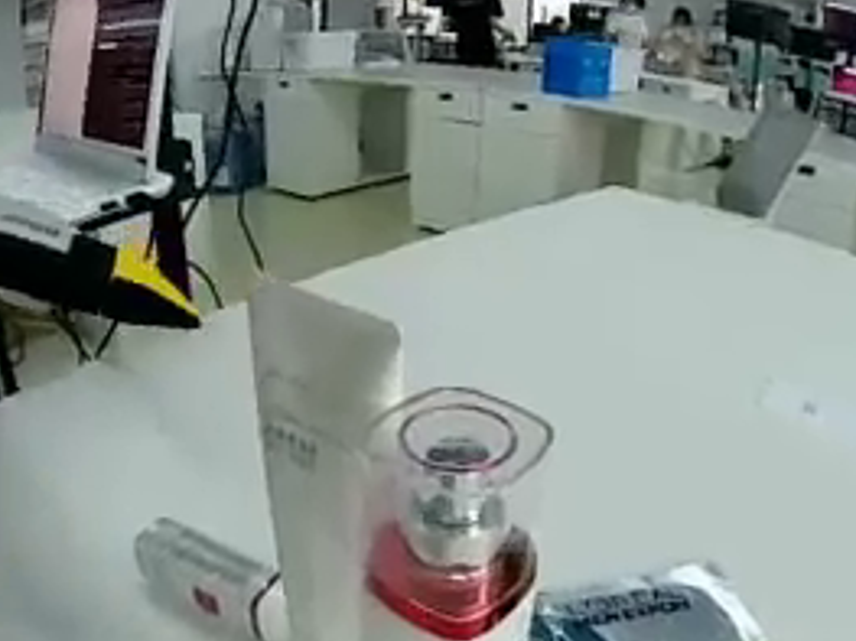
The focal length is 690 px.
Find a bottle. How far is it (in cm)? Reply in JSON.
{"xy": [450, 551], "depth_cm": 16.1}
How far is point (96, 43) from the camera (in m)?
0.546
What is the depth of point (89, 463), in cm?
40.9
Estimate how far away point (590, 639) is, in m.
0.299
